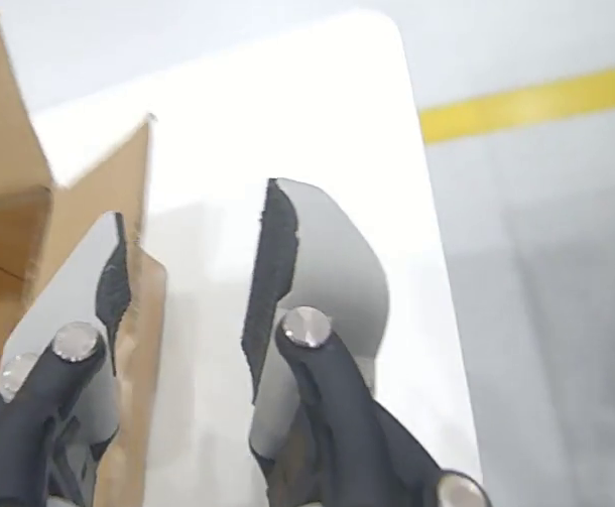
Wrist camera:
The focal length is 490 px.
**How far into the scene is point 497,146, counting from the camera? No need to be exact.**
108 cm

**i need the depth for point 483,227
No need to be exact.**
102 cm

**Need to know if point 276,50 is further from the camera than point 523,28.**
Nope

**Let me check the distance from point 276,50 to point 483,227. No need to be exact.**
65 cm

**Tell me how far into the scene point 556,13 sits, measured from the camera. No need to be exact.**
117 cm

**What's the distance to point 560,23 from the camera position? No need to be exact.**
116 cm

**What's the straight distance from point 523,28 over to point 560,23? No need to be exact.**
7 cm

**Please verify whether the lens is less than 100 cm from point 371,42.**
Yep

